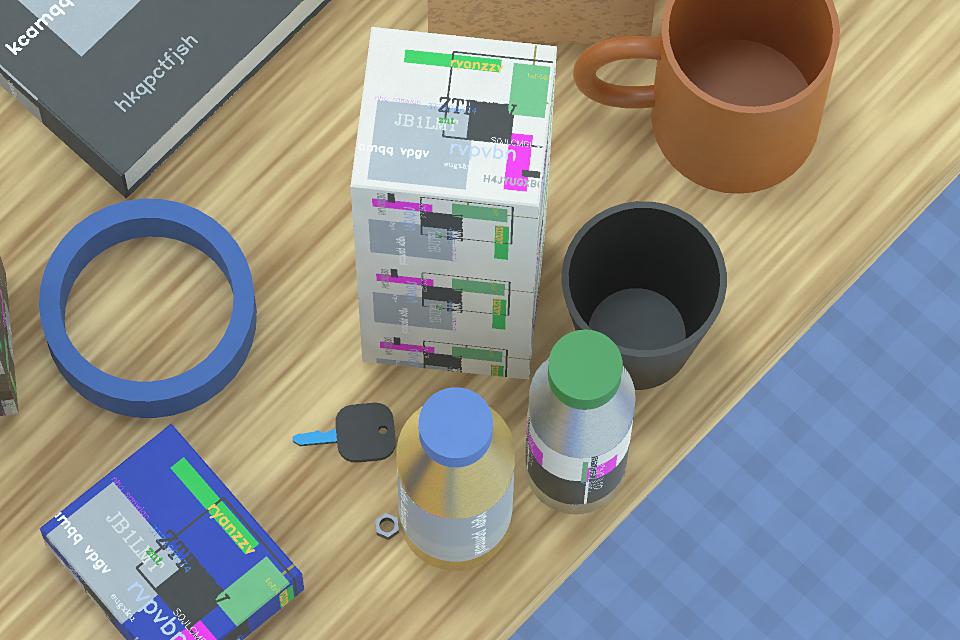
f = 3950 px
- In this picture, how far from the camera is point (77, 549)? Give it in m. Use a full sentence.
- The z-distance from the camera to point (77, 549) is 1.68 meters.
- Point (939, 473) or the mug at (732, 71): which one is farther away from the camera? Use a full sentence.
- In terms of distance to the camera, between point (939, 473) and the mug at (732, 71) the larger belongs to point (939, 473).
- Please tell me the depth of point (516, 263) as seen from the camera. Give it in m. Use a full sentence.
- Point (516, 263) is at a depth of 1.60 meters.
